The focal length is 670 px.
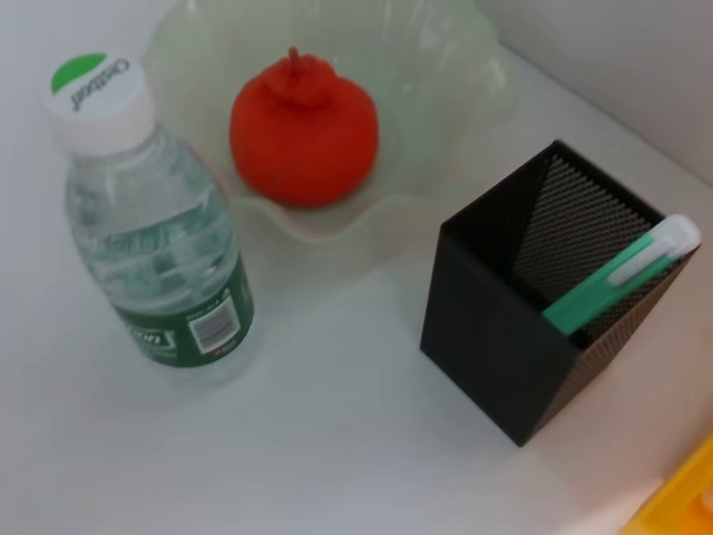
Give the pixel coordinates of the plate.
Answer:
[446,79]

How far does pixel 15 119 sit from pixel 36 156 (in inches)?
1.49

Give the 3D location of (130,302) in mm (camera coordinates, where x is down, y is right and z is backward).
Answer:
(13, -90, -263)

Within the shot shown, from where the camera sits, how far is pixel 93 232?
0.236m

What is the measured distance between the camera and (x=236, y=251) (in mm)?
281

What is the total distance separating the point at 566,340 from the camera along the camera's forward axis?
0.774 feet

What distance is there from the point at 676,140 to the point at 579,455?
21.1 centimetres

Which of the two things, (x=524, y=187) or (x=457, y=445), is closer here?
(x=524, y=187)

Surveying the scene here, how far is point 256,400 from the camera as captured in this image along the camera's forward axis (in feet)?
1.102

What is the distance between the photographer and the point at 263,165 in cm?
37.1

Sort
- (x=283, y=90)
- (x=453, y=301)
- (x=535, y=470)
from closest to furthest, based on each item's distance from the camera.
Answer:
(x=453, y=301) → (x=535, y=470) → (x=283, y=90)

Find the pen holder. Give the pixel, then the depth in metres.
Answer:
(500,322), 0.265 metres

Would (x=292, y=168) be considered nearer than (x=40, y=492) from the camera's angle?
No

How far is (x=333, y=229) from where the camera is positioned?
0.392m

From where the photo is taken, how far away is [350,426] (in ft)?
1.081

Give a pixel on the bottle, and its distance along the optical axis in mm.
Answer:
[157, 244], 242 mm

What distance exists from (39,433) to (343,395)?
0.146m

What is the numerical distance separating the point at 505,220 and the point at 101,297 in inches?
8.59

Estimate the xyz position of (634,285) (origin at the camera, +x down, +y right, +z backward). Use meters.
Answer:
(0.006, 0.104, -0.261)

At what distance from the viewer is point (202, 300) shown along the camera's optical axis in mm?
273
